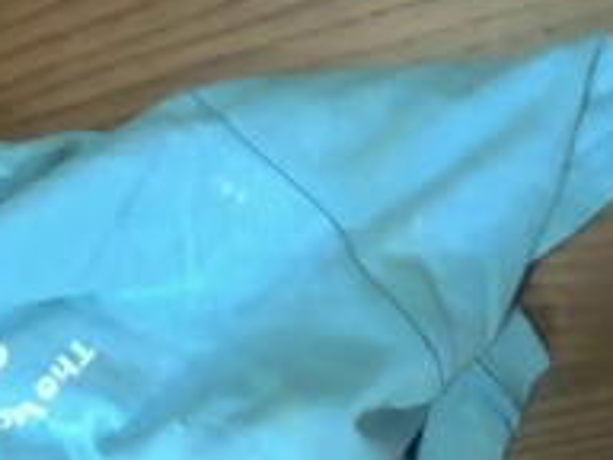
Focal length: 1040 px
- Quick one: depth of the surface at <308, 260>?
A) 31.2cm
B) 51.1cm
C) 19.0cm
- A
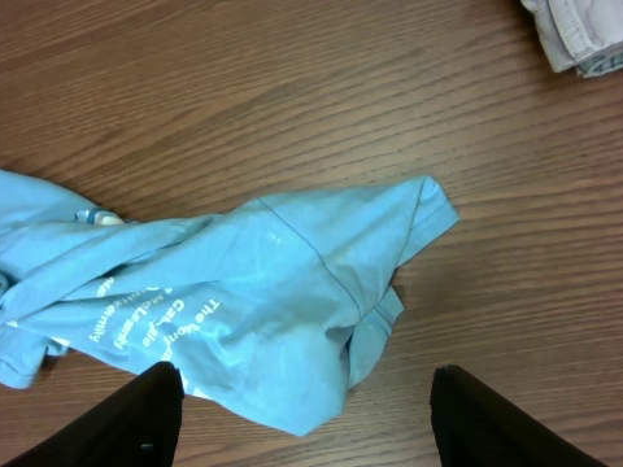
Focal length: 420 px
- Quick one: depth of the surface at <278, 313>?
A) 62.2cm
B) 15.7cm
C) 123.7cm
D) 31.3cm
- D
